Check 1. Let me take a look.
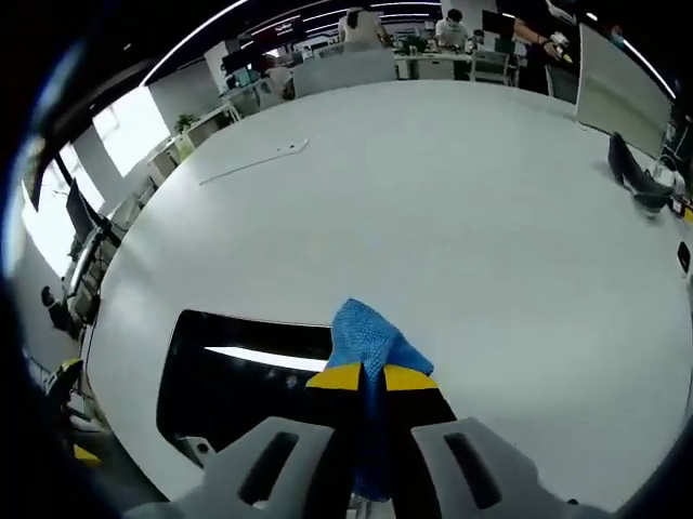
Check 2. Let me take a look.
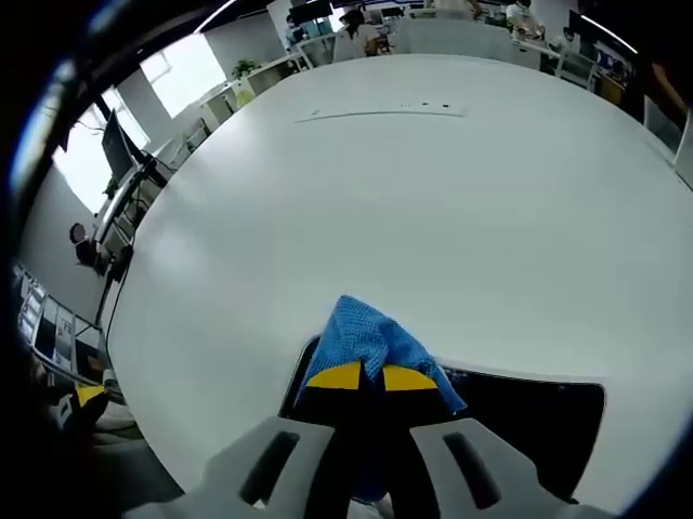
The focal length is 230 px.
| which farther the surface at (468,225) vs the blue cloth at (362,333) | The surface at (468,225) |
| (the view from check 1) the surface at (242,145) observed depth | 20.3 in |
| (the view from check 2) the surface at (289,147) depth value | 12.0 in |
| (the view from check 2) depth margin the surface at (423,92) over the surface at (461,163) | 4.6 in |
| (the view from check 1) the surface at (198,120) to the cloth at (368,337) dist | 194.8 in |
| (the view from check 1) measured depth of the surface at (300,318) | 7.0 in |
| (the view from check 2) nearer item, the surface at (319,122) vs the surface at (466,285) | The surface at (466,285) |
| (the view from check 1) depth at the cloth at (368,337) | 4.3 in |
